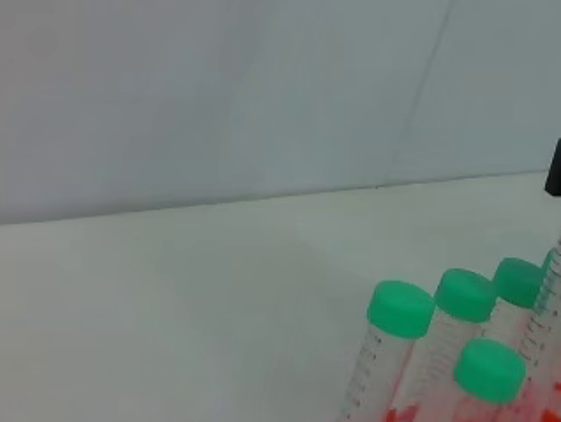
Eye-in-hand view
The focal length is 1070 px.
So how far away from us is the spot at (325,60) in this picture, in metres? That's 0.673 m.
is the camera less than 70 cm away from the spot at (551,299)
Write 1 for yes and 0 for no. 1
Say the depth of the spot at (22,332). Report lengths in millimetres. Its depth is about 476 mm.
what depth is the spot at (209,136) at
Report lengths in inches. 25.1 in or so.
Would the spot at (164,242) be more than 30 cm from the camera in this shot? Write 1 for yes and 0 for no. 1
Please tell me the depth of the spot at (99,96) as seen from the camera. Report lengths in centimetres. 56.9 cm from the camera.
